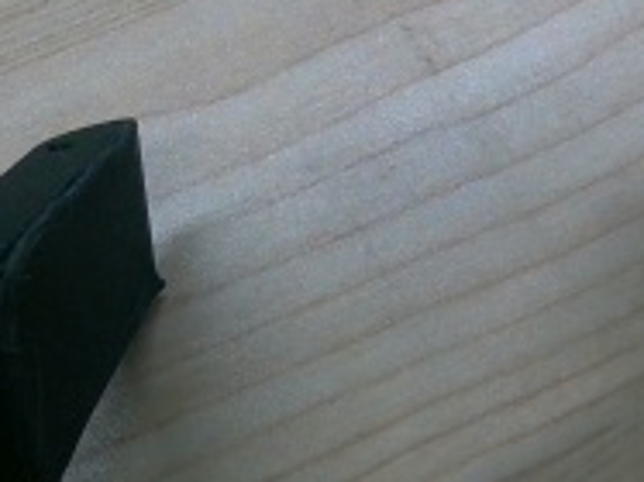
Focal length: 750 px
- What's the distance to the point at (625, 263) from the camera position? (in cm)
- 10.9 centimetres
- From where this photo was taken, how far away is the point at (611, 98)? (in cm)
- 11.8 centimetres
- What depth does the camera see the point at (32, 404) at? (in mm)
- 73 millimetres
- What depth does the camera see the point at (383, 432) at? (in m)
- 0.103 metres
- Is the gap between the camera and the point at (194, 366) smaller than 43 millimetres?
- No
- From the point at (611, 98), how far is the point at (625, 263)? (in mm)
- 28 millimetres
